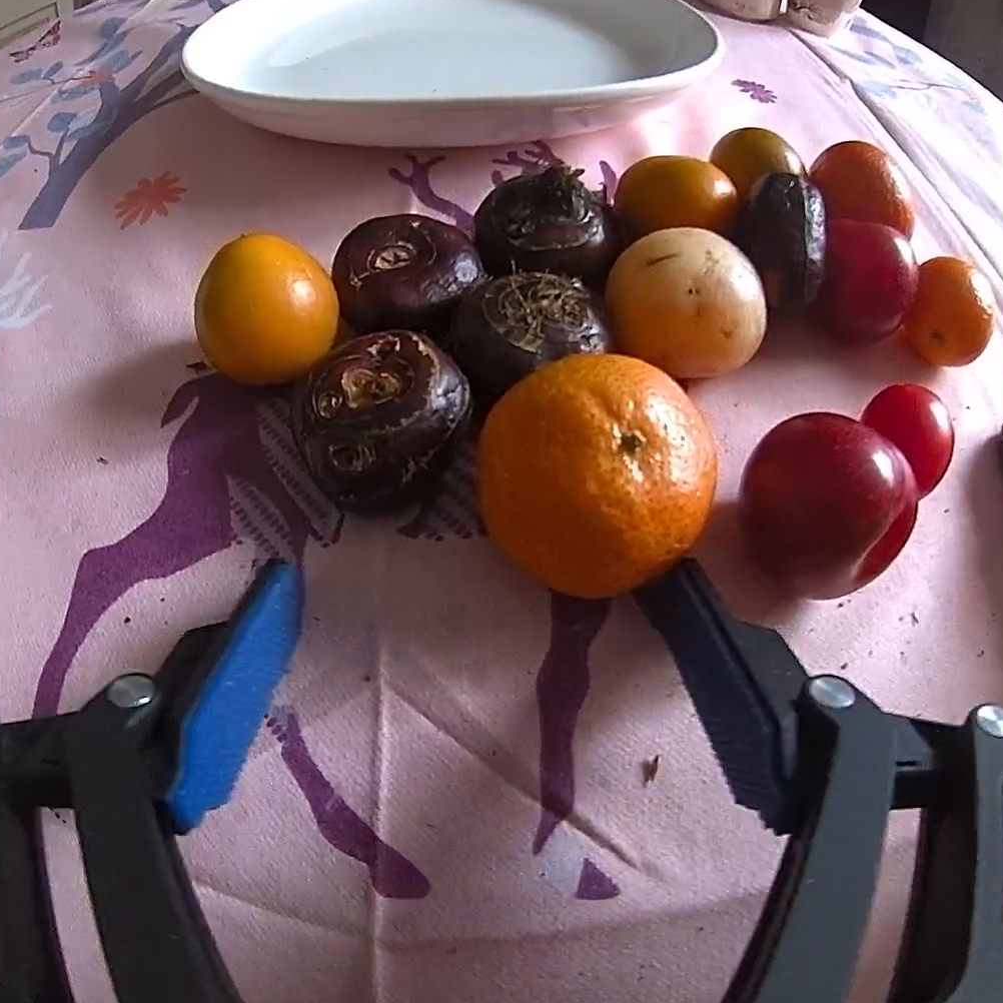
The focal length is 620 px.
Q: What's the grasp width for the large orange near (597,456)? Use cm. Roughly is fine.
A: approximately 4 centimetres
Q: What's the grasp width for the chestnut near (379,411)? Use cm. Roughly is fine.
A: approximately 4 centimetres
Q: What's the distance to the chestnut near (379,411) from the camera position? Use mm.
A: approximately 127 millimetres
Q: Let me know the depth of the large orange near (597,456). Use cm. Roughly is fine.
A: approximately 10 centimetres
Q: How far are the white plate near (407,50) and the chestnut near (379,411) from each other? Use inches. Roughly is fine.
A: approximately 9 inches
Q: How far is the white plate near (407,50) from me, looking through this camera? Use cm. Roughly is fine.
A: approximately 28 centimetres
